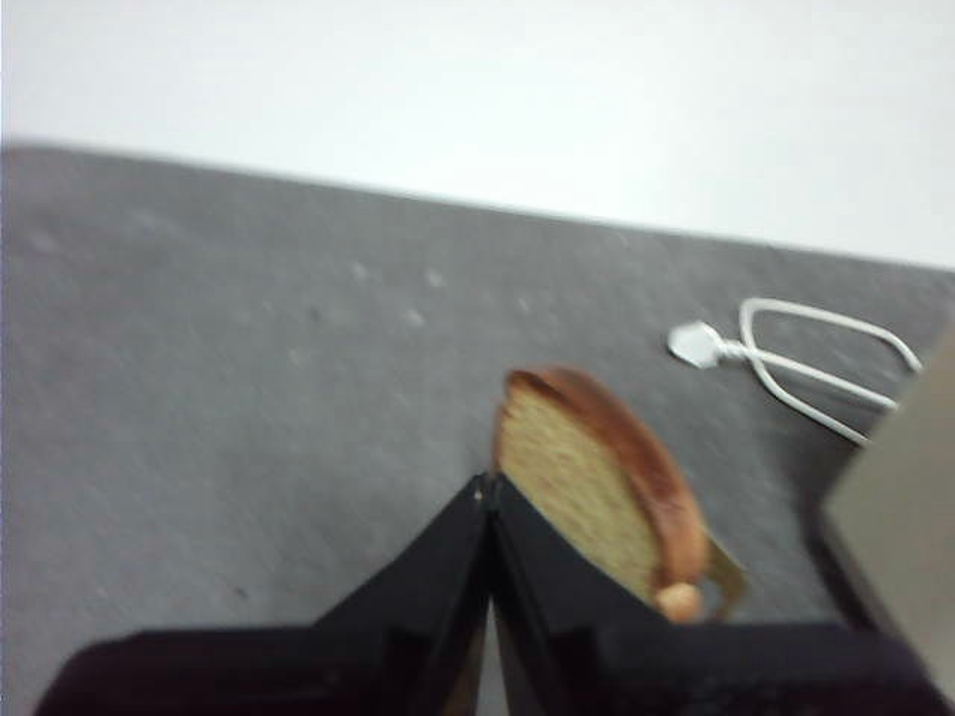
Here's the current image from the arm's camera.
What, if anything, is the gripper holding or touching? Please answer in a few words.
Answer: Possibly the bread; contact is unclear.
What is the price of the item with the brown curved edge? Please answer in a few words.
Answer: Cannot be determined from the photo.
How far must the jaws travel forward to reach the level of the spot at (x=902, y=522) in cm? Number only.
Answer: 17.2
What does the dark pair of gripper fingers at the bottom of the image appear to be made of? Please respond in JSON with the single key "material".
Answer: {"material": "plastic or rubber"}
